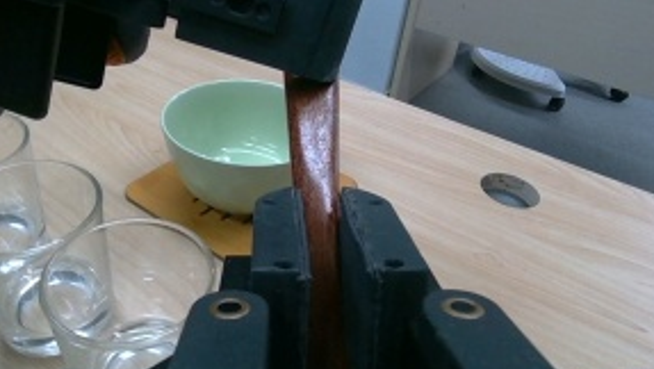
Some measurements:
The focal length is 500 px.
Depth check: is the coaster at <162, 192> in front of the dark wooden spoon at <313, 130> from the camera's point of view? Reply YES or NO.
NO.
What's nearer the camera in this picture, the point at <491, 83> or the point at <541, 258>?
The point at <541, 258>.
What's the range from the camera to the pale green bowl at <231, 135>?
40.3 cm.
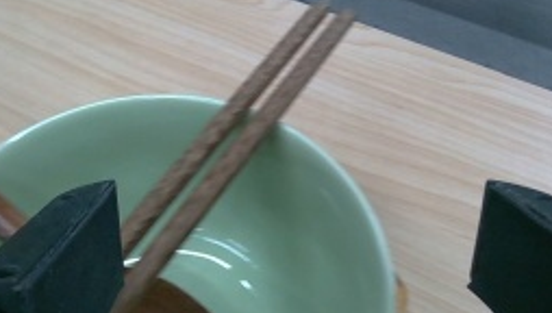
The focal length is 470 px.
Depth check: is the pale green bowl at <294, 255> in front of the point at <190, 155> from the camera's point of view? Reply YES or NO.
NO.
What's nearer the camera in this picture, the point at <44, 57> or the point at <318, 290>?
The point at <318, 290>.
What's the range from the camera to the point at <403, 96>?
27.5 cm.
